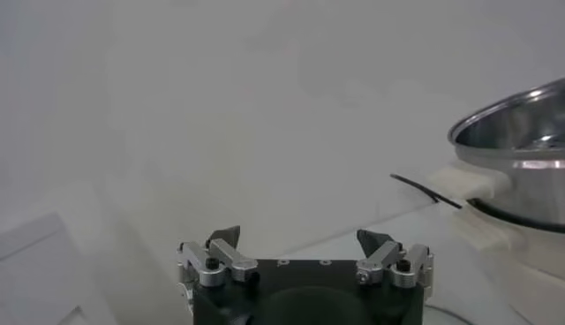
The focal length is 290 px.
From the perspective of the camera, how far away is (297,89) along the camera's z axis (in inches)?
24.58

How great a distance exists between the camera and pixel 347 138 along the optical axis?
2.112ft

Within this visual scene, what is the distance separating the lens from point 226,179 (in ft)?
2.224

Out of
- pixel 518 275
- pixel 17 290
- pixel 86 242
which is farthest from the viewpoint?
pixel 86 242

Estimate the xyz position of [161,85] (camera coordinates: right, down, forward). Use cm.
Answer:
(-27.0, -17.2, 63.6)

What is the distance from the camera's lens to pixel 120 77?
0.637 m

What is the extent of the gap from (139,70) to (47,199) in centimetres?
40.9

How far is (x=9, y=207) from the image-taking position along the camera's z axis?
2.385ft

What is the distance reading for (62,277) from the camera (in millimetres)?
561

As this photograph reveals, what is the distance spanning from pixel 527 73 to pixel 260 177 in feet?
2.008

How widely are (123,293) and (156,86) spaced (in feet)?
1.825

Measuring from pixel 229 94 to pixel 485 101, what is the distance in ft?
1.816

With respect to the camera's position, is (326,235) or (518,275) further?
(326,235)

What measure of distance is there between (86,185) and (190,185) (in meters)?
0.258

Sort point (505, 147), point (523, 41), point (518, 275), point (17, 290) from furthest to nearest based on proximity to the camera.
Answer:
point (523, 41) → point (17, 290) → point (505, 147) → point (518, 275)

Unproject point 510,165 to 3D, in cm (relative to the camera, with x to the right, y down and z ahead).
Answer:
(20.3, 0.2, 25.7)

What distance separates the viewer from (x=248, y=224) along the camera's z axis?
0.700 m

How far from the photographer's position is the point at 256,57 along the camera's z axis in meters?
0.614

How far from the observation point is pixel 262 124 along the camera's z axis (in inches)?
25.37

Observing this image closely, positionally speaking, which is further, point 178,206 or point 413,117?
point 178,206

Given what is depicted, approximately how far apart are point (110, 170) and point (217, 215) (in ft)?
0.903

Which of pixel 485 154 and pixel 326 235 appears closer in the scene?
pixel 485 154

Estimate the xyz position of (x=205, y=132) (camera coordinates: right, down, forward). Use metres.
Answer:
(-0.178, -0.071, 0.655)
